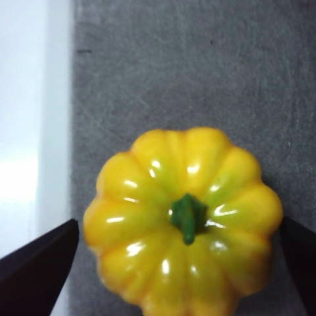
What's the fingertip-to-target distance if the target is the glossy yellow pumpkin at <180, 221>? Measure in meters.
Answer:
About 0.022 m from the glossy yellow pumpkin at <180, 221>.
